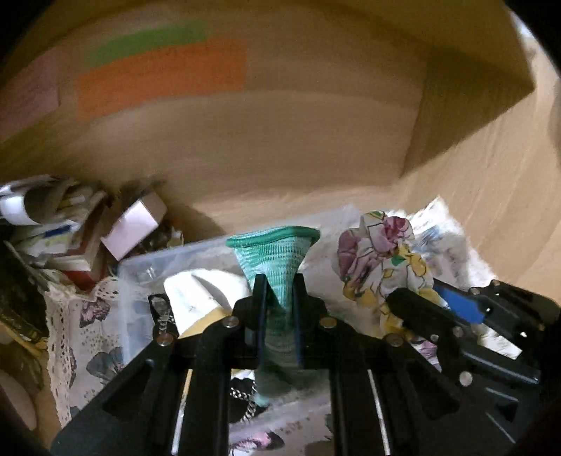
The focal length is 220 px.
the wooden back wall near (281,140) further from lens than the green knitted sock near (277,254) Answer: Yes.
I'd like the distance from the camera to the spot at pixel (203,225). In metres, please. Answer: 0.309 metres.
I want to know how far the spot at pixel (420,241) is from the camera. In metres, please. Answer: 0.317 metres.
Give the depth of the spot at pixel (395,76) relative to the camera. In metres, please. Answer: 0.248 metres.
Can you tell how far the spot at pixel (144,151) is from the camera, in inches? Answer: 8.4 inches.
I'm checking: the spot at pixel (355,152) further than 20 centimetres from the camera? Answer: Yes.
